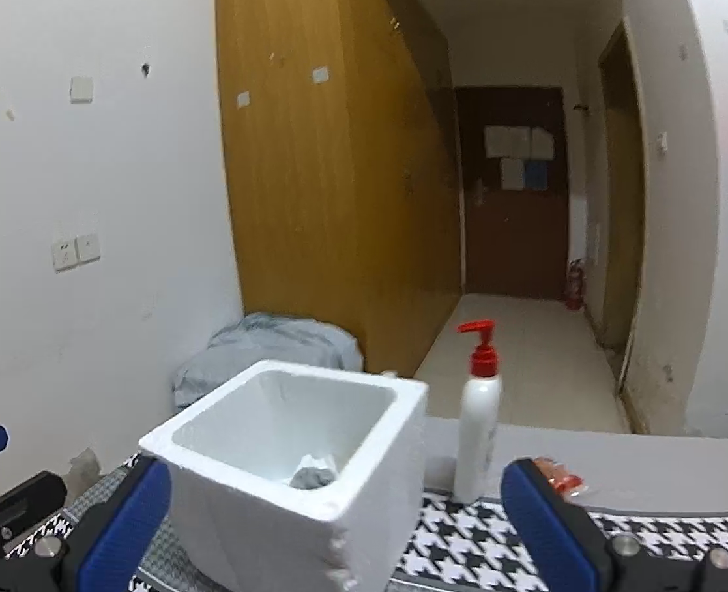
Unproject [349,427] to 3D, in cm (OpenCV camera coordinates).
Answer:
(-1.3, 12.3, 36.2)

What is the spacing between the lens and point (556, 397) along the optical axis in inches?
77.08

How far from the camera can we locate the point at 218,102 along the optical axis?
1.515 meters

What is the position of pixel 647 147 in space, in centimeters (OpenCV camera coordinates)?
(138.9, -77.1, 149.6)

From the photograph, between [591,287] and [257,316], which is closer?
[257,316]

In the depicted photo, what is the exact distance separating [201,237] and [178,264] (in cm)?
16.6

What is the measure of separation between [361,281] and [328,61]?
866mm

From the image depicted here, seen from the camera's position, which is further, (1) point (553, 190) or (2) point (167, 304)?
(1) point (553, 190)

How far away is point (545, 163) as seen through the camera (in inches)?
131.18

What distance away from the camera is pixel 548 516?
7.8 cm

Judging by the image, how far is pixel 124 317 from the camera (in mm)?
1167

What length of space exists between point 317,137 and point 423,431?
131.9cm

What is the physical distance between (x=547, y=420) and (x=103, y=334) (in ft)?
6.378

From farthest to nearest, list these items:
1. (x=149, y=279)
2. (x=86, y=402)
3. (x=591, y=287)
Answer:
1. (x=591, y=287)
2. (x=149, y=279)
3. (x=86, y=402)

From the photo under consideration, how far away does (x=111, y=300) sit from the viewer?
1116 millimetres

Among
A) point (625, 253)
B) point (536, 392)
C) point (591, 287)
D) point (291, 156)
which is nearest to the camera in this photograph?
point (291, 156)

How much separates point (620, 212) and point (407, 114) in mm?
1535

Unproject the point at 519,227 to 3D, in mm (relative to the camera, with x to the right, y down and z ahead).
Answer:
(1482, -683, 3596)

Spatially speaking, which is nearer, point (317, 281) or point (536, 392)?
point (317, 281)

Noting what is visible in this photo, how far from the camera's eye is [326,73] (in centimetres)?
133.0

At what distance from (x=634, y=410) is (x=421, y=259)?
147.3 cm

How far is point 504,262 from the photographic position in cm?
373.0

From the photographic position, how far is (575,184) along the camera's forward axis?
10.716 ft
